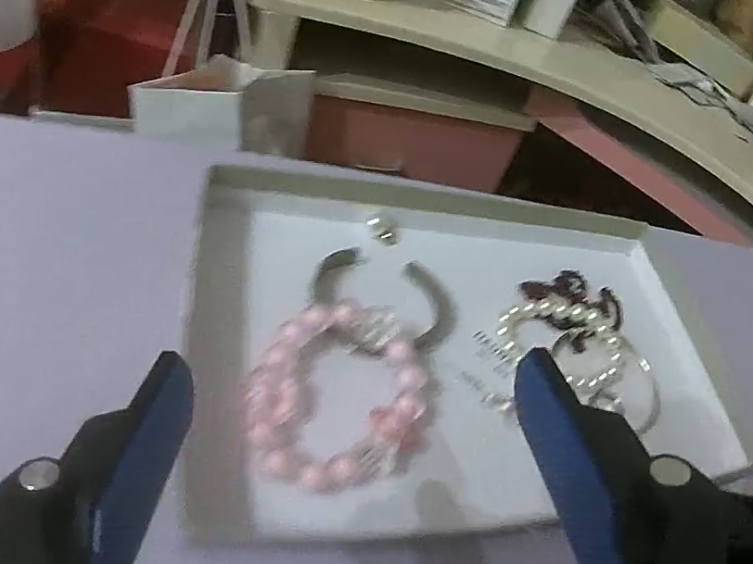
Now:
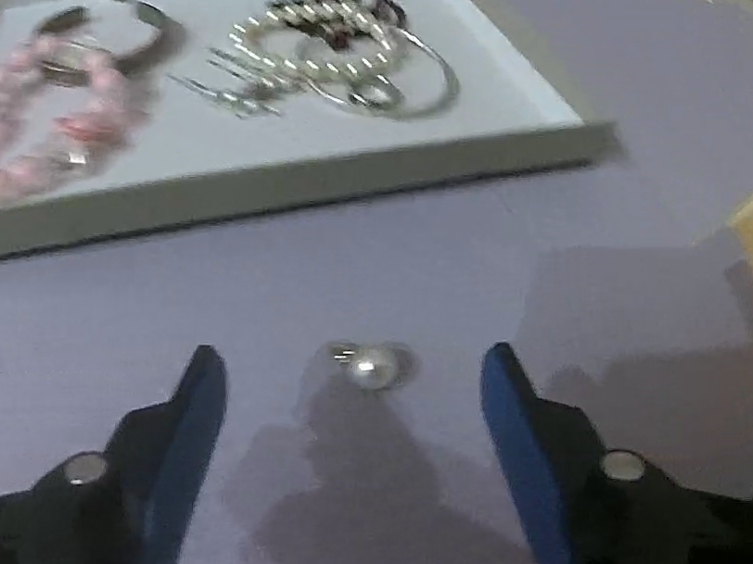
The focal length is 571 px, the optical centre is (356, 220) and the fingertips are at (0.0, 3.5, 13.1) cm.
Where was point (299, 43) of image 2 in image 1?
[546, 340]
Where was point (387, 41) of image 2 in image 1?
[615, 350]
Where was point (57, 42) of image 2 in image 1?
[353, 309]
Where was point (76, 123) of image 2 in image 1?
[390, 421]
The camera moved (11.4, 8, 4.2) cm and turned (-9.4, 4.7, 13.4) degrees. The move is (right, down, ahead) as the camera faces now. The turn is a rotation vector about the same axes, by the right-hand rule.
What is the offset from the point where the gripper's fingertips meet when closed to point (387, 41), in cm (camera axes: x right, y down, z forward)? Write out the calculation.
Match in image 1: (615, 350)
Lens distortion: too large to triangulate
Depth ≈ 26.7 cm
Right of the camera ≈ 1.5 cm
Down from the camera ≈ -8.7 cm
From the fingertips = (right, down, depth) − fingertips = (1.5, -8.7, 26.7) − (0.0, 3.5, 13.1) = (1.5, -12.2, 13.6) cm
Between the fingers? no
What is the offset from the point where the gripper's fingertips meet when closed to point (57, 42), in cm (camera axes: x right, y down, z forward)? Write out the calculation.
Match in image 1: (353, 309)
Lens distortion: too large to triangulate
Depth ≈ 21.5 cm
Right of the camera ≈ -13.0 cm
Down from the camera ≈ -7.8 cm
From the fingertips = (right, down, depth) − fingertips = (-13.0, -7.8, 21.5) − (0.0, 3.5, 13.1) = (-13.0, -11.3, 8.4) cm
Between the fingers? no
